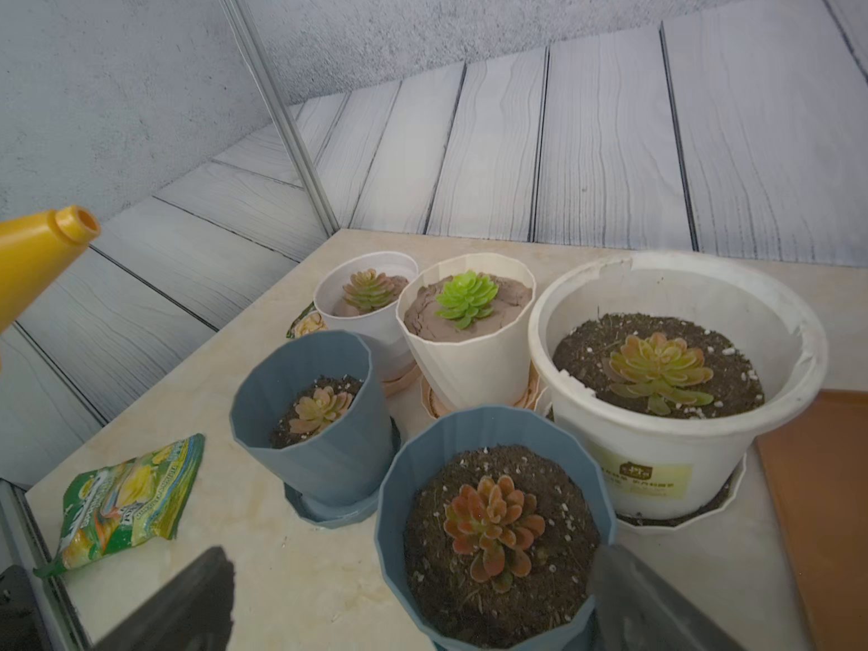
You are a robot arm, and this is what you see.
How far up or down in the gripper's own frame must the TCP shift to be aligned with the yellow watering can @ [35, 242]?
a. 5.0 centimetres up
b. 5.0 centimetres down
a.

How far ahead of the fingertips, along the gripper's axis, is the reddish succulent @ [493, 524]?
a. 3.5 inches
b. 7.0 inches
a.

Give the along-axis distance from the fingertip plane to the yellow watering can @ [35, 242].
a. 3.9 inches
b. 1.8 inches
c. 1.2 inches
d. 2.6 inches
a.

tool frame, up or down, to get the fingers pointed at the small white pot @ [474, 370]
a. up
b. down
b.

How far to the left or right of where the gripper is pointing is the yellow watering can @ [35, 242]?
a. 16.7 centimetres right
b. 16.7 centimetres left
b.

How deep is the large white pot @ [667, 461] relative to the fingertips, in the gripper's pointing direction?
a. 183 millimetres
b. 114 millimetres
b.

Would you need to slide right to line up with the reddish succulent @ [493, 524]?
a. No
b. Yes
b.

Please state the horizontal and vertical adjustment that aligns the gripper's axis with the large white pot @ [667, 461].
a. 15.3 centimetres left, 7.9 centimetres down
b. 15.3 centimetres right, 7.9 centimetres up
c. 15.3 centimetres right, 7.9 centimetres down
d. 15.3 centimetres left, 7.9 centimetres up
c.

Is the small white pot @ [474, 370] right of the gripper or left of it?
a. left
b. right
b.

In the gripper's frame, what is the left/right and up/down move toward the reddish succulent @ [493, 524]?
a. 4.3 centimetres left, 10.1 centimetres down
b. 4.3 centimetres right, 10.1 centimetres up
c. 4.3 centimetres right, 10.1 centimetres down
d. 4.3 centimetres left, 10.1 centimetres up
c.

